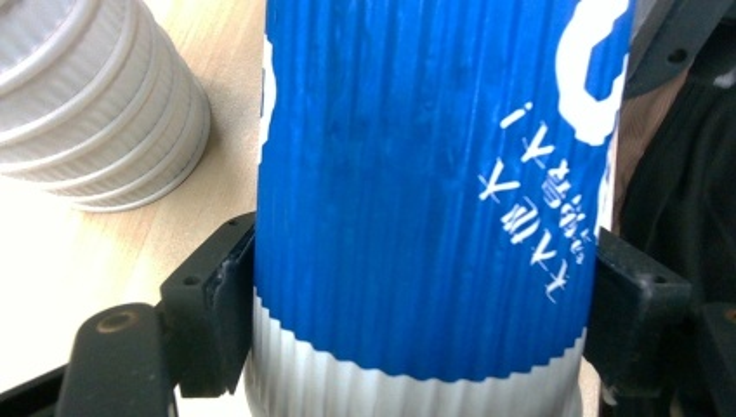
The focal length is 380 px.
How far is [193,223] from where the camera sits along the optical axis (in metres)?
0.16

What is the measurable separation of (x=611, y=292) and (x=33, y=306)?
0.626 ft

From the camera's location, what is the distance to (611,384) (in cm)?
6.6

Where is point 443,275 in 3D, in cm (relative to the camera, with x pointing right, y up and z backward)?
(1.0, -0.9, -4.8)

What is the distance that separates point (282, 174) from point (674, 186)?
0.24 metres

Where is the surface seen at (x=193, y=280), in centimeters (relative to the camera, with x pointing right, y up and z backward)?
(-2.9, -1.2, -6.4)

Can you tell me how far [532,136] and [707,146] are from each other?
240 mm

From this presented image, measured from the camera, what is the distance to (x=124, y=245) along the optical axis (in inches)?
6.00

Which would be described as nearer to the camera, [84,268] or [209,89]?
[84,268]

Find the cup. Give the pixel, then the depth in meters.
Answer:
(426, 200), 0.047 meters

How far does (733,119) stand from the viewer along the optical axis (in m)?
0.21

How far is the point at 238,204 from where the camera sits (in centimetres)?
15.9

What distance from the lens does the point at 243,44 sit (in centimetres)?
18.2

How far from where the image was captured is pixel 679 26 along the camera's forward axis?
79mm

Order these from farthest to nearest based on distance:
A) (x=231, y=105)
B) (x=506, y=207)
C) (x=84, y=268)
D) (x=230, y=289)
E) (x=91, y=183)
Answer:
(x=231, y=105) > (x=84, y=268) > (x=91, y=183) > (x=230, y=289) > (x=506, y=207)

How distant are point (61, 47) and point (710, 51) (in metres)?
0.34

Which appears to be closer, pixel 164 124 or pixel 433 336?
pixel 433 336

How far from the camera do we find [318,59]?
1.87 inches
